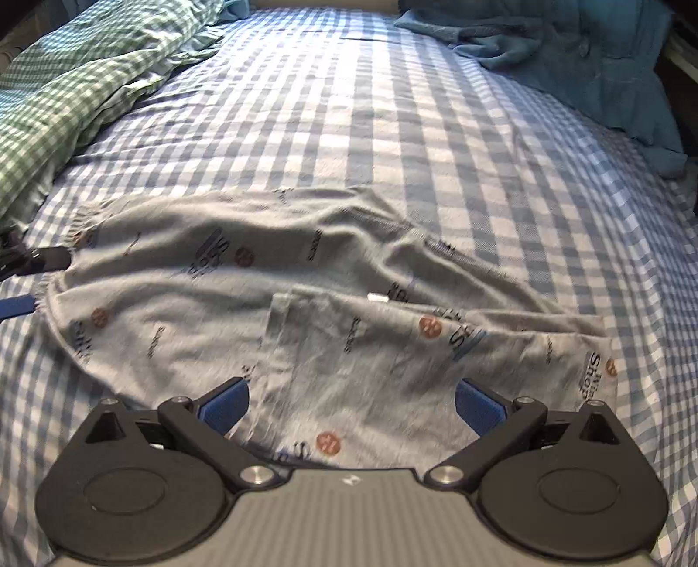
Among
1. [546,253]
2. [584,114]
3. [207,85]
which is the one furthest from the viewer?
[584,114]

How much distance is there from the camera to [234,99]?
15.08 inches

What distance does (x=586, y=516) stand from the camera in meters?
0.036

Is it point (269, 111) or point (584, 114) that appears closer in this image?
point (269, 111)

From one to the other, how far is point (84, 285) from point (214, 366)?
15.6 centimetres

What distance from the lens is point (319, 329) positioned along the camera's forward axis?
0.738 ft

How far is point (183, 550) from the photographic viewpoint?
0.110ft

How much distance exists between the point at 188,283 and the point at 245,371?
85mm

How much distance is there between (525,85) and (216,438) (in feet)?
2.777

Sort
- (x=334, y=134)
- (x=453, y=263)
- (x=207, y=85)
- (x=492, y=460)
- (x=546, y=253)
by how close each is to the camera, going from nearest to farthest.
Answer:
(x=492, y=460)
(x=453, y=263)
(x=546, y=253)
(x=334, y=134)
(x=207, y=85)

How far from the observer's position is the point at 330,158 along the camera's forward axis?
33.0cm

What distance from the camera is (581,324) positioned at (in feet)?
0.789

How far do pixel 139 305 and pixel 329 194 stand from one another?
0.192 metres

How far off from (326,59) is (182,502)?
2.126 feet

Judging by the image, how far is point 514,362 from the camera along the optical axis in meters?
0.217

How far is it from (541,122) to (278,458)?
25.62 inches

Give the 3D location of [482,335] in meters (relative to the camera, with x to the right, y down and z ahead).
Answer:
(0.093, 0.023, 0.218)

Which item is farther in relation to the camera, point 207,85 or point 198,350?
point 207,85

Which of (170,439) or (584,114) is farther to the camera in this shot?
(584,114)

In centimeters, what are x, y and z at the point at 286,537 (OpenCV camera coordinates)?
(-1.0, 3.7, 4.1)

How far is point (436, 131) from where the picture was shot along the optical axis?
14.97 inches

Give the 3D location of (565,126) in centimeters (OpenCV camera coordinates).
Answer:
(43.2, -35.8, 47.7)

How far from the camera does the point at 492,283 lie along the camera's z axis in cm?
25.7
